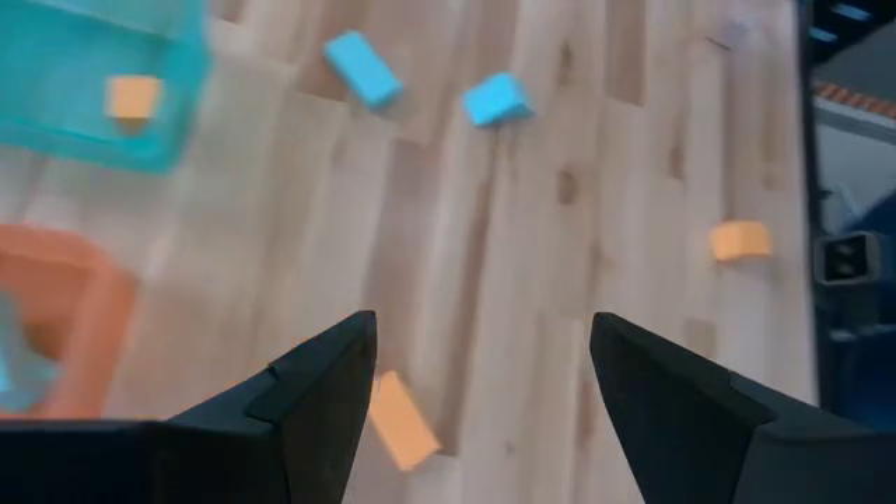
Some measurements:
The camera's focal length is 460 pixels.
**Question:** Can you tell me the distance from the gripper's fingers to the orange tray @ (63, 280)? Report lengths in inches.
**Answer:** 12.3 in

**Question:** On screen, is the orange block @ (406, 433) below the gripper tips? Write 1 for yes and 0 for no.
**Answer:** 1

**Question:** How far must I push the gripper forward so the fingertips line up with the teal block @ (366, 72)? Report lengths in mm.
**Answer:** 283 mm

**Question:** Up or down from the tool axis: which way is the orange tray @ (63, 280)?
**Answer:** down

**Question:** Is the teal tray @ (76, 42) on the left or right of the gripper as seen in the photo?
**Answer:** left

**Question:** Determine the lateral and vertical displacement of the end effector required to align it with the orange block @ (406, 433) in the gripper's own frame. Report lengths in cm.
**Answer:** left by 4.0 cm / down by 15.7 cm

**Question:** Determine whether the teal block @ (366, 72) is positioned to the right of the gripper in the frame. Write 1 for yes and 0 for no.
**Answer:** 0

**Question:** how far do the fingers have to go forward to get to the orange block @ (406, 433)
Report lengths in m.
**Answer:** 0.145 m

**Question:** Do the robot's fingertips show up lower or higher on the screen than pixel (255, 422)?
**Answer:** higher

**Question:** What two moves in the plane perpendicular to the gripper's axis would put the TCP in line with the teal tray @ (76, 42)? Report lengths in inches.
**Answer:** left by 11.0 in / up by 3.5 in

